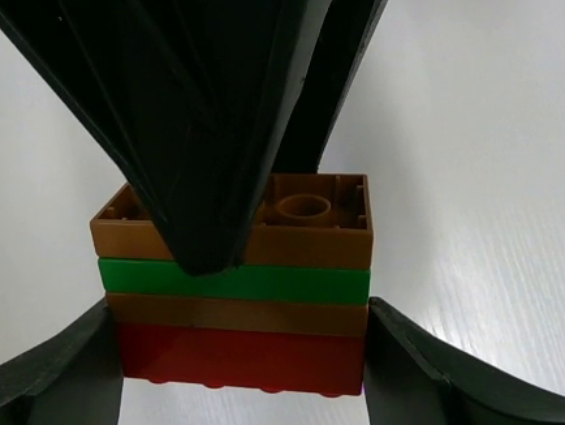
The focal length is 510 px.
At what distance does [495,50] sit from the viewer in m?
0.280

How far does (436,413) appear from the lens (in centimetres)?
8.5

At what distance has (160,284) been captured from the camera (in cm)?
11.9

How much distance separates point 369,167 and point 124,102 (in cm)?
21.3

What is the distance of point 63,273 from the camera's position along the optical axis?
0.316 m

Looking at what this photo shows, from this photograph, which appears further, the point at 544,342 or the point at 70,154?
the point at 70,154

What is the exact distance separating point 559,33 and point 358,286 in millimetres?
231

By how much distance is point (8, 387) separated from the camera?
0.079 metres

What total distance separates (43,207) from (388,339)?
274mm

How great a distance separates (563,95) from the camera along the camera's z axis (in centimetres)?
27.3

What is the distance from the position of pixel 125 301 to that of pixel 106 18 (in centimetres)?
6.8

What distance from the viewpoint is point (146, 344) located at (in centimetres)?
12.7

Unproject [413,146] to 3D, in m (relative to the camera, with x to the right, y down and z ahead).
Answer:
(0.071, -0.035, 0.284)

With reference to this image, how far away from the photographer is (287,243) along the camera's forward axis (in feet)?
0.367

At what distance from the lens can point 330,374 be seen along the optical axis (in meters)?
0.126

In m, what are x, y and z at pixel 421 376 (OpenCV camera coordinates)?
(0.025, 0.030, 0.093)

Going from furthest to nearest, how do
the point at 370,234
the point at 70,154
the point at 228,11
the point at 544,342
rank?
the point at 70,154
the point at 544,342
the point at 370,234
the point at 228,11

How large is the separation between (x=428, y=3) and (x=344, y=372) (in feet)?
0.759

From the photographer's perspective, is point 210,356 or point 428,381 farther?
point 210,356

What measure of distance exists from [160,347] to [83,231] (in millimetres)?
211

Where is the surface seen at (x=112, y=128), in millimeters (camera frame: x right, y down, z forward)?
(-31, -15, 91)

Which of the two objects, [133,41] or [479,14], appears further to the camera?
[479,14]

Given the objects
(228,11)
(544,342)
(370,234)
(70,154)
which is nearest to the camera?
(228,11)
